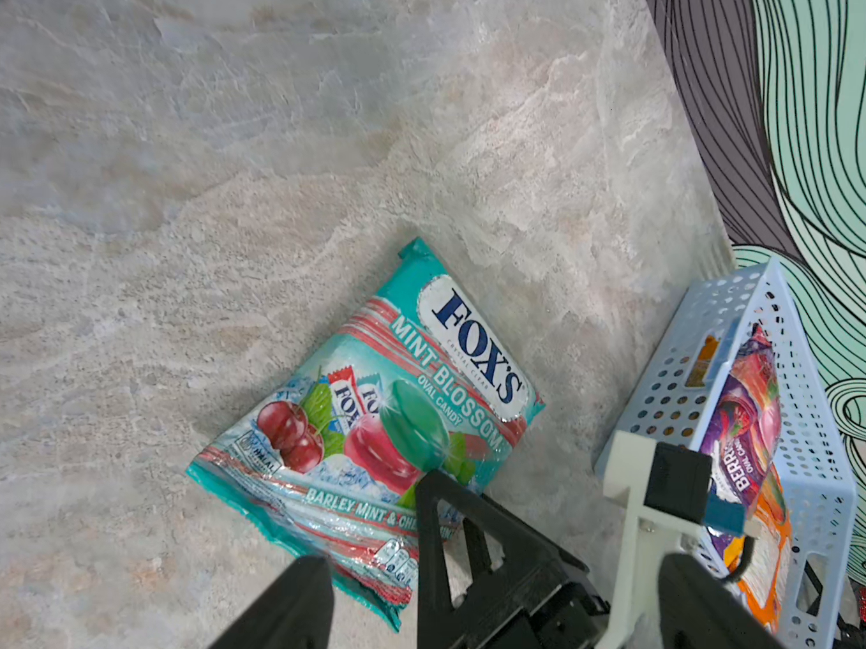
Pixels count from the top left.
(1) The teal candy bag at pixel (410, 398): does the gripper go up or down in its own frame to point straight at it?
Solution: Down.
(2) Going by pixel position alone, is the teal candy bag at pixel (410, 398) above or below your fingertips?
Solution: Above.
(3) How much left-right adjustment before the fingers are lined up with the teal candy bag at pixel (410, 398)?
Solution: Left: 46 millimeters.
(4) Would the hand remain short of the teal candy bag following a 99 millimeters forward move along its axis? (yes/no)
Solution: Yes.
